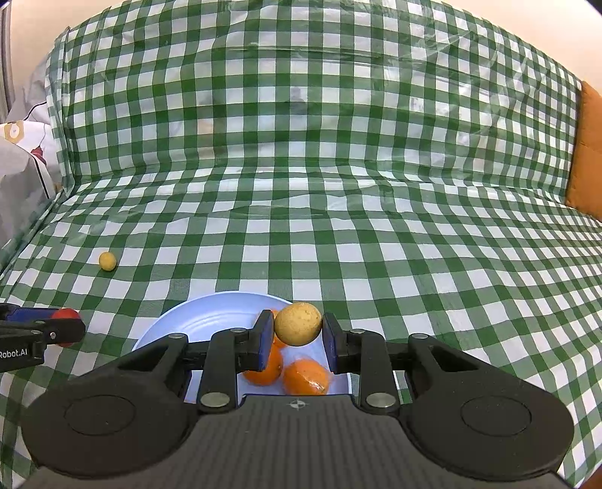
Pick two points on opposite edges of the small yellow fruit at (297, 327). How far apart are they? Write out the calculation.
Physical size ≈ 2.2 cm
Edge pixels: (297, 302), (297, 346)
Size in pixels = 346 − 302 = 44 px
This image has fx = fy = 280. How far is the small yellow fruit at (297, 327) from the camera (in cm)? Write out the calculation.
Depth = focal length × physical size ÷ size in pixels = 280 × 2.2 ÷ 44 = 14.0 cm
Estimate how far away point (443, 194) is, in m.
0.49
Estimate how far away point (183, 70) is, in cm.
42.3
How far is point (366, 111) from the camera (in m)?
0.50
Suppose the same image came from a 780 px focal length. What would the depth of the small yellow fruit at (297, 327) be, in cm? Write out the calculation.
Depth = focal length × physical size ÷ size in pixels = 780 × 2.2 ÷ 44 = 39.0 cm
